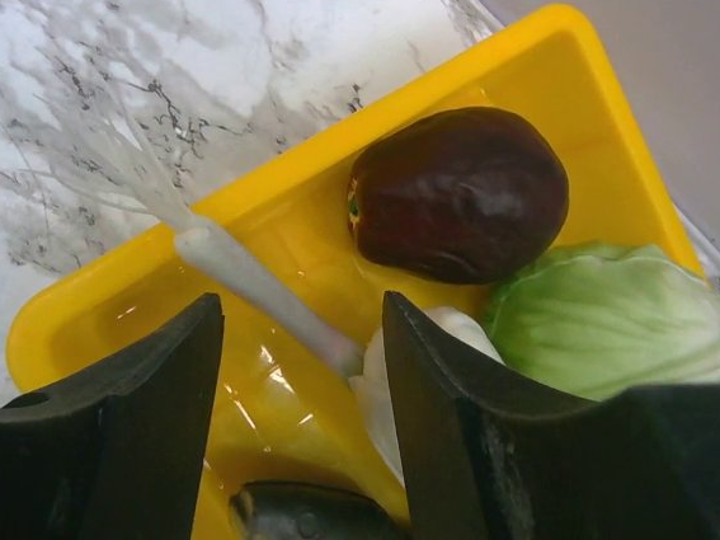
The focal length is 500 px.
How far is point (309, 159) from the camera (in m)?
0.165
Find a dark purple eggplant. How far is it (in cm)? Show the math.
Position in the image: (460, 197)
Endpoints: (348, 195), (568, 195)
Size in the image = 568 - 348 = 220 px
True size ≈ 8.4 cm
Distance = focal length × true size / size in the image = 500 × 8.4 / 220 = 19.1 cm
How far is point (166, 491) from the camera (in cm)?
9.2
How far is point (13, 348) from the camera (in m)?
0.137
